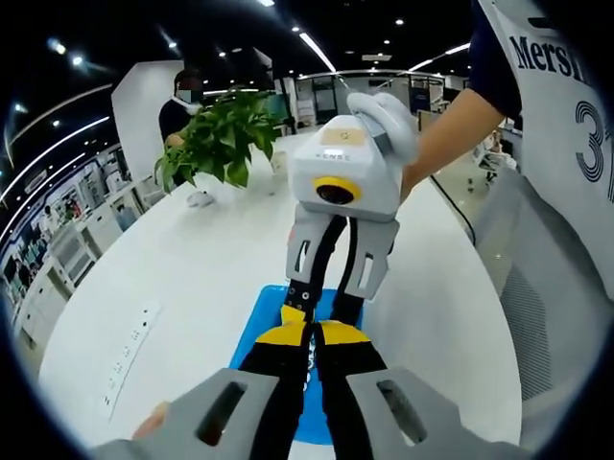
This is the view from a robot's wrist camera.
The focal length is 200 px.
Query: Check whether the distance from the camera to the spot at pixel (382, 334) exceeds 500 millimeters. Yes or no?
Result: No
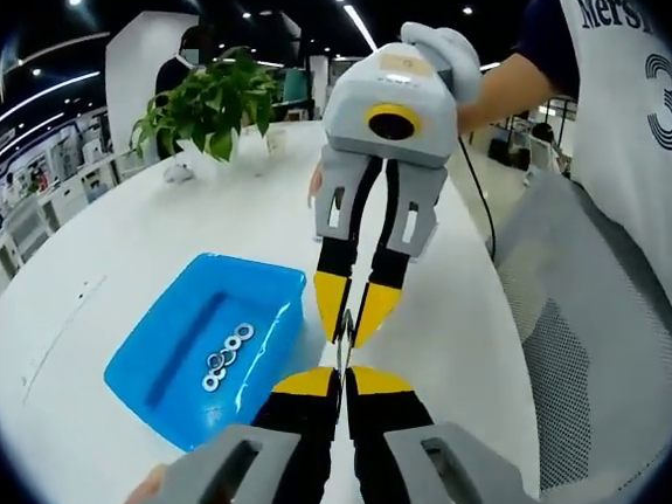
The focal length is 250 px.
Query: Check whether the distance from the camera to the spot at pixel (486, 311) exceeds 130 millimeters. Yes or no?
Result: Yes
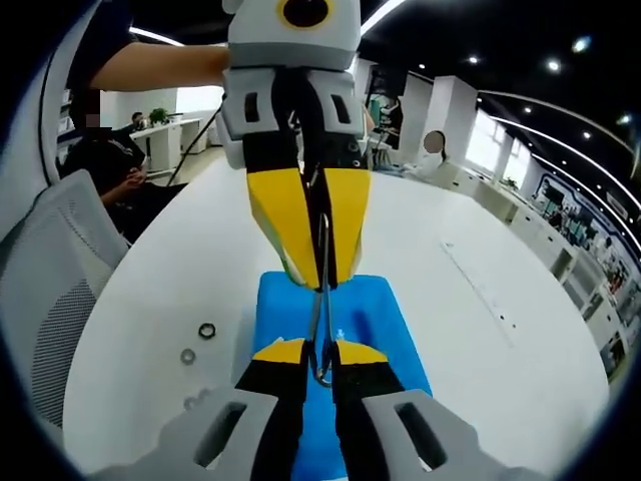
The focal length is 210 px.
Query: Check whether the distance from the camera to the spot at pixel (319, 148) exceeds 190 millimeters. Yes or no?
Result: No
